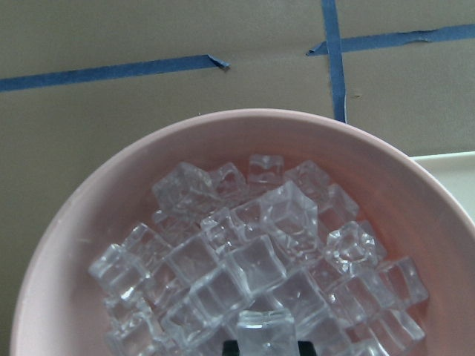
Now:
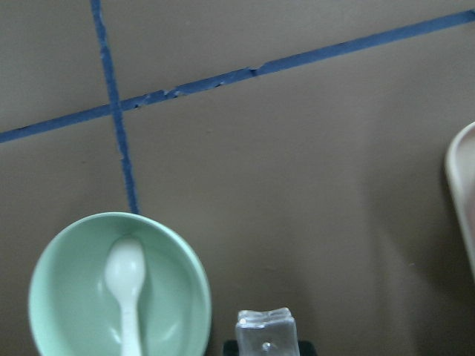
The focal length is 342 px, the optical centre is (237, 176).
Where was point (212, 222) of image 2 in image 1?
out of view
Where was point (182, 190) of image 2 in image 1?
out of view
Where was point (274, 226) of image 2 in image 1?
out of view
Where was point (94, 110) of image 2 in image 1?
out of view
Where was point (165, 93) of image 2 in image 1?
out of view
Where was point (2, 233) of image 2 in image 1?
out of view
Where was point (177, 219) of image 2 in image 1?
out of view
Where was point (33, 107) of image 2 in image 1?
out of view
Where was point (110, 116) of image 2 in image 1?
out of view
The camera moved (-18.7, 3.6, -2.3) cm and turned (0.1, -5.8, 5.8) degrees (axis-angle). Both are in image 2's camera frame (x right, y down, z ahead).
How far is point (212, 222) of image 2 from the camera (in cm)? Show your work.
In image 1: out of view, so can't triangulate
Depth ≈ 29.7 cm
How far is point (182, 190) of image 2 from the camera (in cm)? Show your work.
In image 1: out of view, so can't triangulate
Depth ≈ 30.2 cm
